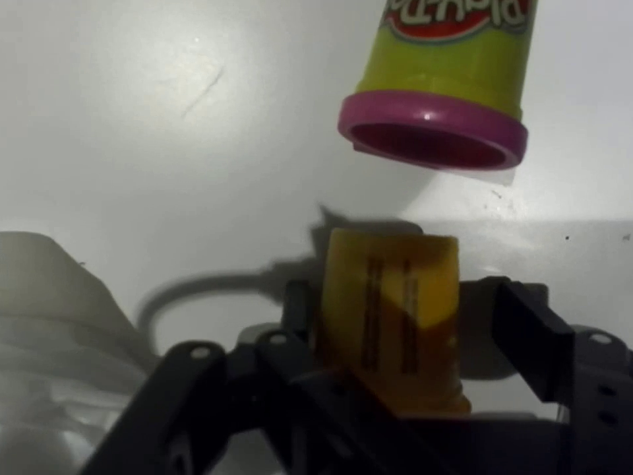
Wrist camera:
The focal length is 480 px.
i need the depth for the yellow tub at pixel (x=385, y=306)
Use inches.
~5.5 in
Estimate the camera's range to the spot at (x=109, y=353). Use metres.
~0.162 m
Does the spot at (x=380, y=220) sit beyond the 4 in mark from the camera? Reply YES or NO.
YES
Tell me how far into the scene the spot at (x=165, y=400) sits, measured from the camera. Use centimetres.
~9.7 cm
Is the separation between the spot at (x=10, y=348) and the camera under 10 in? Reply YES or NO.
YES
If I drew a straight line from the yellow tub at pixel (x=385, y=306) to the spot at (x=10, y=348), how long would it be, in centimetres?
~10.7 cm
